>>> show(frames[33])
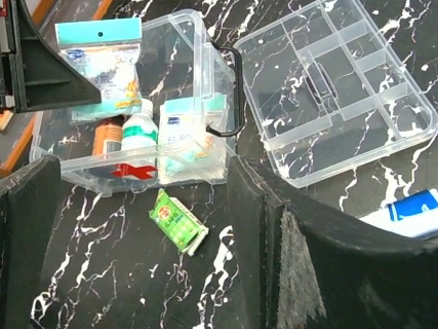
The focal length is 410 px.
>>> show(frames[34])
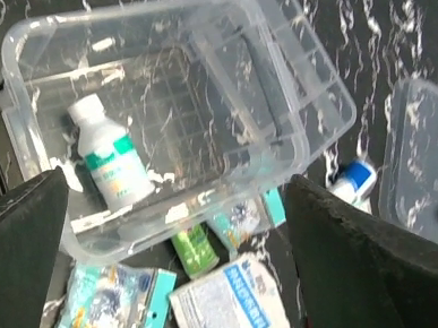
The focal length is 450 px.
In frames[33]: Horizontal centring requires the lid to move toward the left.
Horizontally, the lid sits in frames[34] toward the left.
